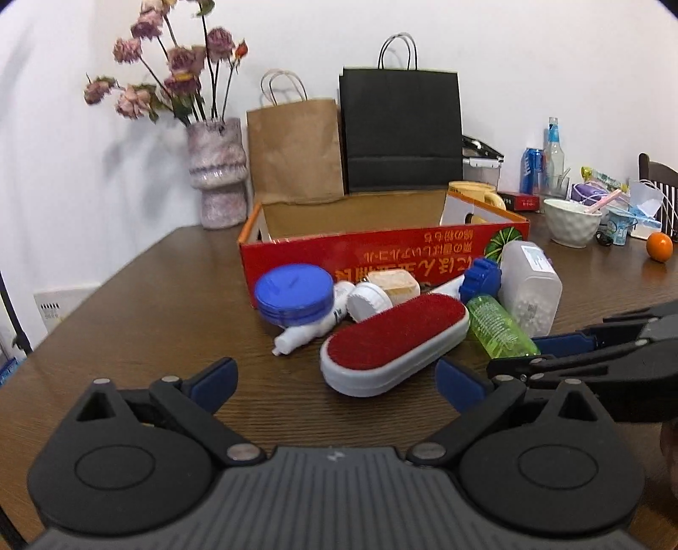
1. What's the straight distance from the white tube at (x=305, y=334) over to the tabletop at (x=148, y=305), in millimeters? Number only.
229
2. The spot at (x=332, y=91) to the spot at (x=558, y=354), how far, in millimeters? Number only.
693
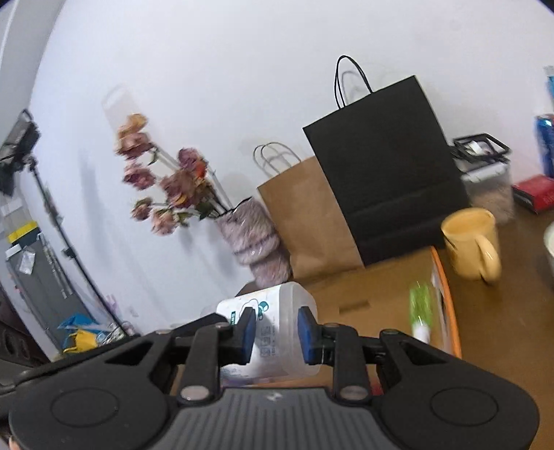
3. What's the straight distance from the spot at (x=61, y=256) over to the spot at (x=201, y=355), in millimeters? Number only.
2840
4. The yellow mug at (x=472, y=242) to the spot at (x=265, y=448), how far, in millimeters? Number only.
402
